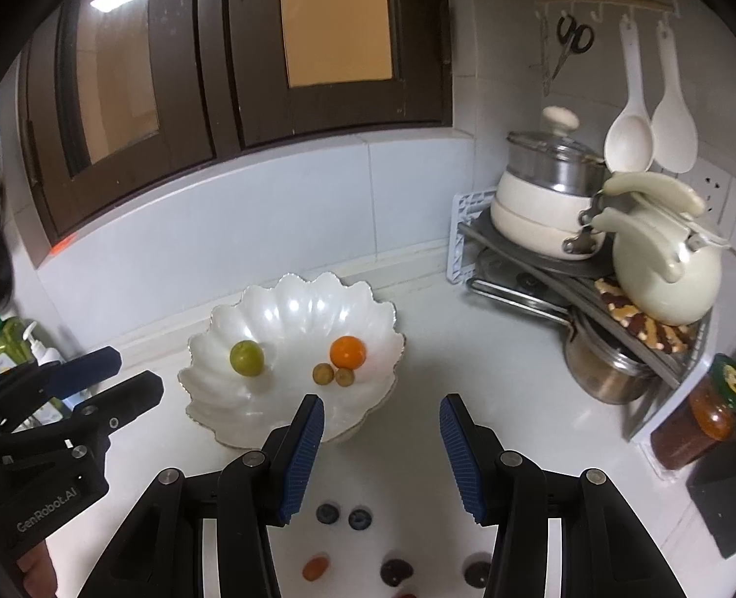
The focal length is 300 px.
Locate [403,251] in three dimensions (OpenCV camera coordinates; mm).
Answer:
(61, -82, 518)

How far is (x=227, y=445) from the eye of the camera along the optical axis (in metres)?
0.236

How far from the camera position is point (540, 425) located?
29.3cm

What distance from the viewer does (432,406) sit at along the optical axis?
33.7 cm

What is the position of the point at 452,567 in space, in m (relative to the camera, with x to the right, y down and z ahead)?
(0.076, 0.245, 0.186)

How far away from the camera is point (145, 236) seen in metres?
0.340

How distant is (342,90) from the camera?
38.4 cm

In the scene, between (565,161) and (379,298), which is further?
(379,298)

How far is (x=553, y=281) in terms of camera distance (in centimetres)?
30.6

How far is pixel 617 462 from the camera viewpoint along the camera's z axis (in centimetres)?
22.7

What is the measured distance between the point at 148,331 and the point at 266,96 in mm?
418

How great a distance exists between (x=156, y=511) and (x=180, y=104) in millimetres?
482

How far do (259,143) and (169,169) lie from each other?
0.486 feet

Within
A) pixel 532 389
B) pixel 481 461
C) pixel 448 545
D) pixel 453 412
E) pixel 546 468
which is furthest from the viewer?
pixel 532 389

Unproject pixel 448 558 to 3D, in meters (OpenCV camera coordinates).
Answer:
(0.072, 0.239, 0.195)

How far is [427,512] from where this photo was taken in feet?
0.778

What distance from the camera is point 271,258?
44.1 centimetres

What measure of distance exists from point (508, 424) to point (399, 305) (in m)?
0.257

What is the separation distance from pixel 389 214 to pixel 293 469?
0.438m

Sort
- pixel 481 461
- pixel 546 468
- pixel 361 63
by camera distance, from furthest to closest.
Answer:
pixel 361 63, pixel 546 468, pixel 481 461

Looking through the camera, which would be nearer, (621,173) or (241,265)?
(621,173)

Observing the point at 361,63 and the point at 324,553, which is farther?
the point at 361,63

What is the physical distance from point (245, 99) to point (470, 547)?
0.610 m
